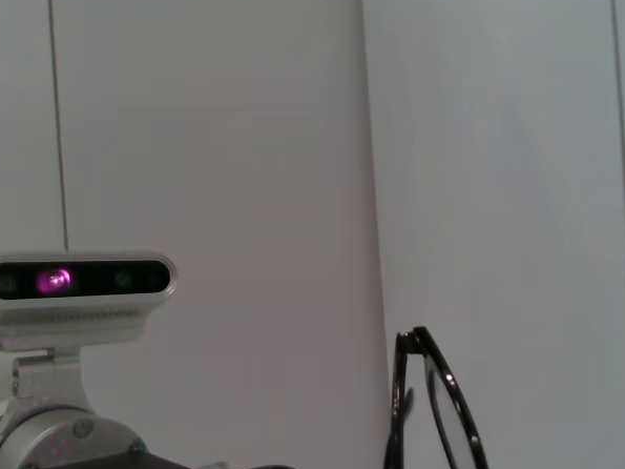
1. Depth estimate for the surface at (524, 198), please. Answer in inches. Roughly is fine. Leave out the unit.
20
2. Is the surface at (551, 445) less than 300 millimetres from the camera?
no
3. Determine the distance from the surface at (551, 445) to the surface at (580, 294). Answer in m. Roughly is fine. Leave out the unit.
0.14
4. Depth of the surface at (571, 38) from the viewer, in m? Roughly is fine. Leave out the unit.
0.45
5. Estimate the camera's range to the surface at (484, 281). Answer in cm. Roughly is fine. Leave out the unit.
57
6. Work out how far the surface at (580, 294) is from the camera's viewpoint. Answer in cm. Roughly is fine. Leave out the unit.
46
